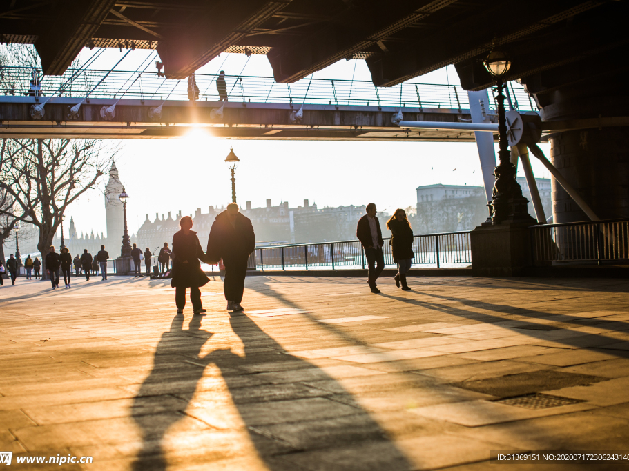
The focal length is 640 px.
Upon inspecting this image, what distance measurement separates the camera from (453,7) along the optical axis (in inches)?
512

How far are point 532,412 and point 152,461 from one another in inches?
71.2

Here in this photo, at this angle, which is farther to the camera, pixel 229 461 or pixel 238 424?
pixel 238 424

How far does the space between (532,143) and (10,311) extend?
14298 mm

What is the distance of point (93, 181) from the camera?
4218cm

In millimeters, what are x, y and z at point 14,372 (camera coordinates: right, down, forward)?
(-2265, 1031, 4743)

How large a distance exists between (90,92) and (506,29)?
61.9 feet

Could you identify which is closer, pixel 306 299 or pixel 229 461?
pixel 229 461

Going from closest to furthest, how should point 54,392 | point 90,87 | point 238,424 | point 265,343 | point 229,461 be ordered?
point 229,461 < point 238,424 < point 54,392 < point 265,343 < point 90,87

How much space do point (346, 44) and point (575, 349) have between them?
27.1ft

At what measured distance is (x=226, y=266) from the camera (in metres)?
9.35

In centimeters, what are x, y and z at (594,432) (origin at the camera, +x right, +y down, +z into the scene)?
(120, 85, 276)

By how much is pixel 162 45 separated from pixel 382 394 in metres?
9.50

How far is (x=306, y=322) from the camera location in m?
7.63

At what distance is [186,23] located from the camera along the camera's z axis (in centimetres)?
1077

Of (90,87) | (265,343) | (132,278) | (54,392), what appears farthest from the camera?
(132,278)

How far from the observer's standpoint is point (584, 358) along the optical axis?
444 centimetres

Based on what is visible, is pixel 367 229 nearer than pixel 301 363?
No

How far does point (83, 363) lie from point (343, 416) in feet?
9.16

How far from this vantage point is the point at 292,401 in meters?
3.46

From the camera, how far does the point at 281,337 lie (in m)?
6.32

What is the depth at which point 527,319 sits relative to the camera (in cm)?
677

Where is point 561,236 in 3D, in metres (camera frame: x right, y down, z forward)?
(5.83, 0.03, 15.14)
